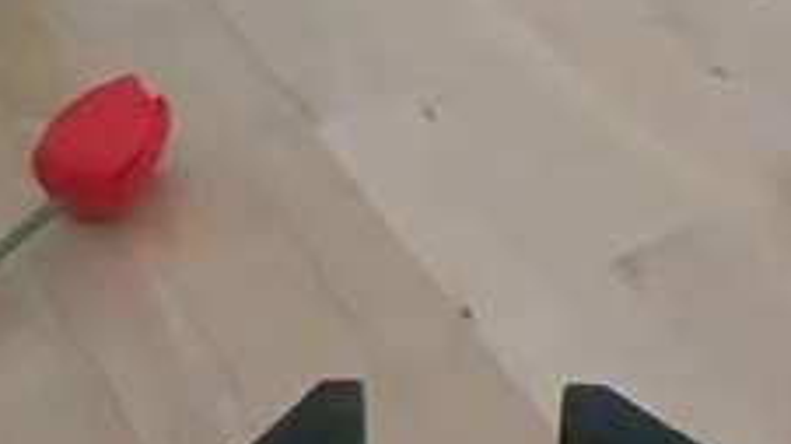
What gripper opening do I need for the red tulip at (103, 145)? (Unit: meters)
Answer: 0.045m
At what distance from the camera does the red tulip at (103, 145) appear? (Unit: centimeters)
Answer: 33.4cm
